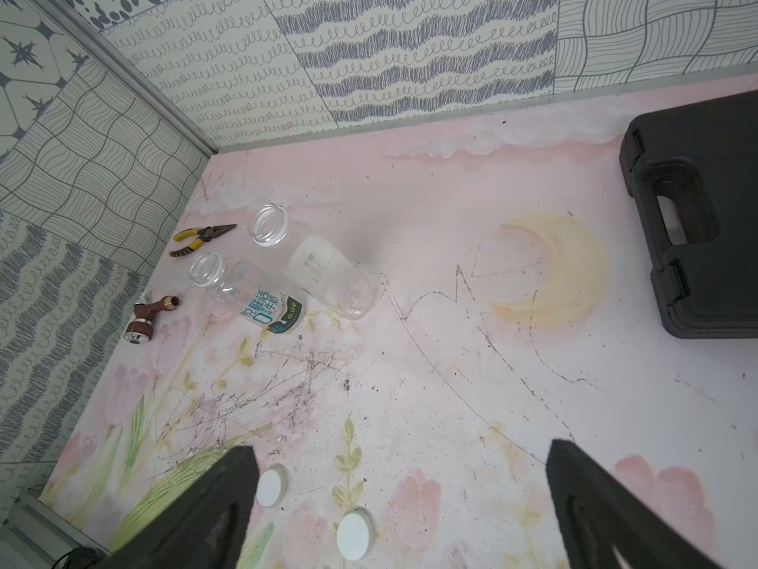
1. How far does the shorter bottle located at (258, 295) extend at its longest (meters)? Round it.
0.16 m.
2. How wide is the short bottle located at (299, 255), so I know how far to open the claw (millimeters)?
56 mm.
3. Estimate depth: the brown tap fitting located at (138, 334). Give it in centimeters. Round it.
58 cm.
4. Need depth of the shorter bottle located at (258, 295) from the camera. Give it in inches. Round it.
16 in.
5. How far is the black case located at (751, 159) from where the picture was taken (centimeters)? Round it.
30 cm.
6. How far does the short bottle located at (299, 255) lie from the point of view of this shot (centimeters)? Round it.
33 cm.
